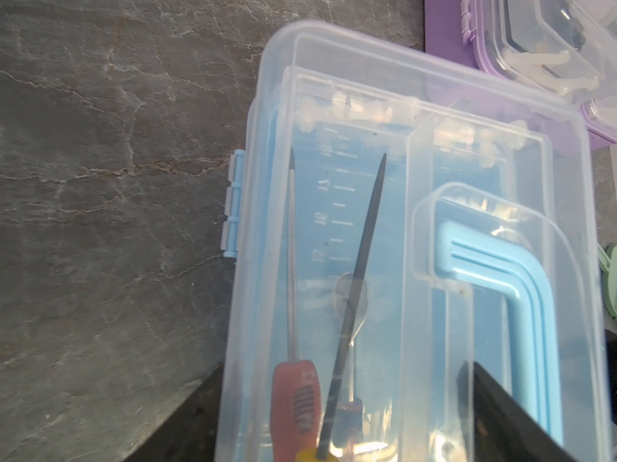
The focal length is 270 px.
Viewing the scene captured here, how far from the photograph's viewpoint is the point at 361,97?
110 millimetres

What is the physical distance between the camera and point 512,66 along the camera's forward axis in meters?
0.21

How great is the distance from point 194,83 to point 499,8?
252 mm

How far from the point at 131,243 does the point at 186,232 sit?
0.03 metres

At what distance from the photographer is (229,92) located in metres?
0.20

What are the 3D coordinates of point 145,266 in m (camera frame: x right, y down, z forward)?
(-0.096, 0.020, 0.172)

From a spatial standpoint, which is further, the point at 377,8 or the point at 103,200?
the point at 377,8

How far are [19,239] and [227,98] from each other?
136 mm

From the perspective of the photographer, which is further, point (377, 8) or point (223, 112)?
point (377, 8)

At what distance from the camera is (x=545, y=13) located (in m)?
0.20

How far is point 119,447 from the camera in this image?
160 mm

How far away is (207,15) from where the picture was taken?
0.650 feet

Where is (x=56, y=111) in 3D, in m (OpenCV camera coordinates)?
(-0.138, -0.062, 0.165)

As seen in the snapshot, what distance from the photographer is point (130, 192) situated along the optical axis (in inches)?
6.80

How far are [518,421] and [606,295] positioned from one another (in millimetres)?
532

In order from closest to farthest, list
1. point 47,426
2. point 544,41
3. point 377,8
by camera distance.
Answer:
point 47,426
point 544,41
point 377,8

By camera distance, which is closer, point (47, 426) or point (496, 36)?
point (47, 426)

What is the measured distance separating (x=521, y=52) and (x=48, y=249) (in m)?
0.35

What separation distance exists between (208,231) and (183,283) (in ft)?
0.11

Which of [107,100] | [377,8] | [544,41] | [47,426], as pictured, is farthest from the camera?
[377,8]

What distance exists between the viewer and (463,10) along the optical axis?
0.22m

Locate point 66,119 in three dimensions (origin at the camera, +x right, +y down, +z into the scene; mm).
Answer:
(-134, -59, 166)

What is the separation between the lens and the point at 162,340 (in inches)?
6.73
